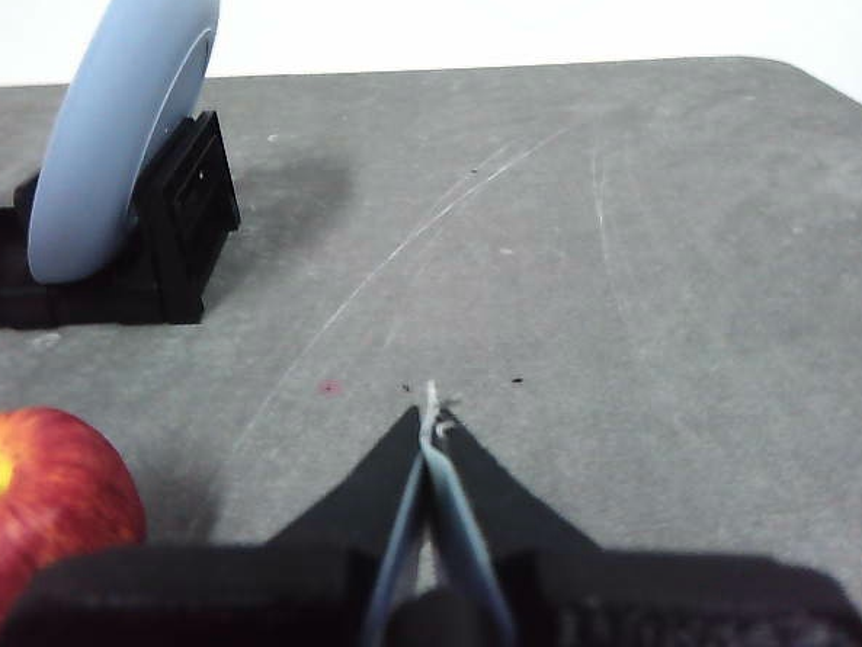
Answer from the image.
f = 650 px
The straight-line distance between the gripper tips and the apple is 12.9 centimetres.
